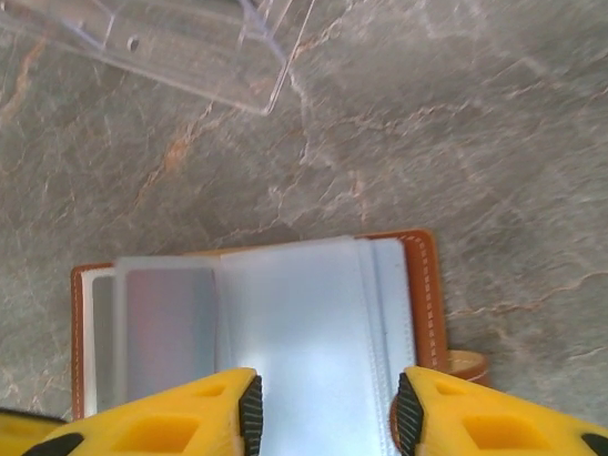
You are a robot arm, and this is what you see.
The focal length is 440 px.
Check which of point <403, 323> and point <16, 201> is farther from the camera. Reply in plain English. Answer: That's point <16, 201>.
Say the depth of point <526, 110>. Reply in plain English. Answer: 13.6 centimetres from the camera.
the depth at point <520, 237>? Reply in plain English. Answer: Approximately 13.5 centimetres.
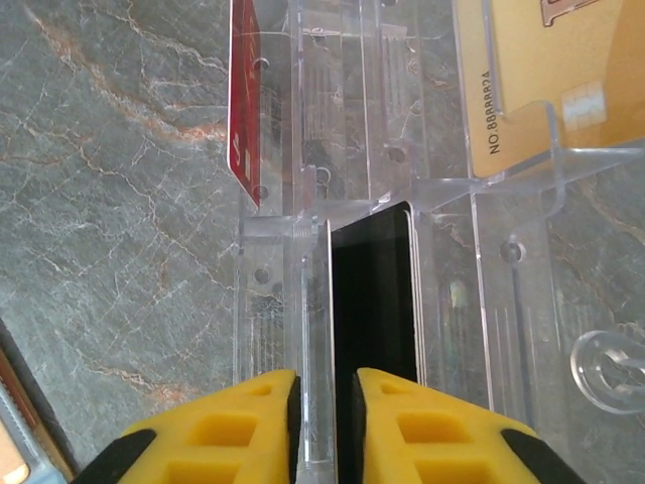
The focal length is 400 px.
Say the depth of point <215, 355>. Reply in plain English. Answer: 16.2 centimetres from the camera.
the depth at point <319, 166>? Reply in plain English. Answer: Approximately 17.9 centimetres.
